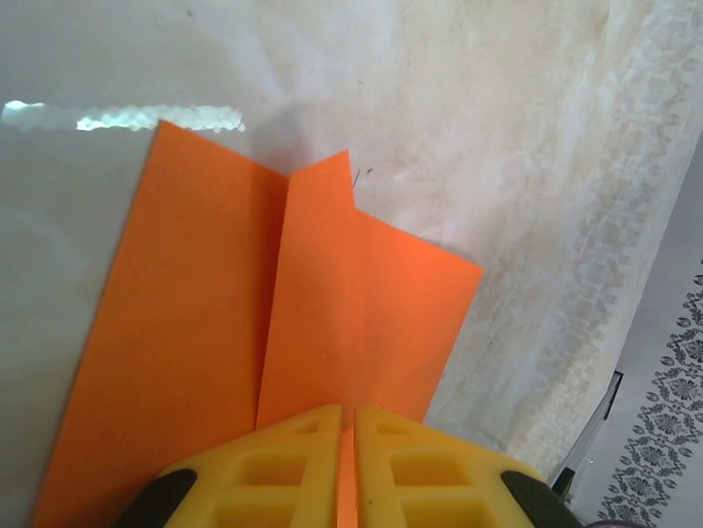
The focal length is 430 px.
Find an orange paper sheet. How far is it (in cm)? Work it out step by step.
Position in the image: (167, 385)
Endpoints: (136, 494), (241, 156)
Size in the image = sqrt((241 - 136)^2 + (494 - 156)^2) = 354 px
Real size ≈ 5.1 cm
Depth = focal length * real size / size in the image = 430 * 5.1 / 354 = 6.2 cm
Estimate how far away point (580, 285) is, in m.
0.23
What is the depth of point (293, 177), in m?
0.06
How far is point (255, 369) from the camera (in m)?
0.07
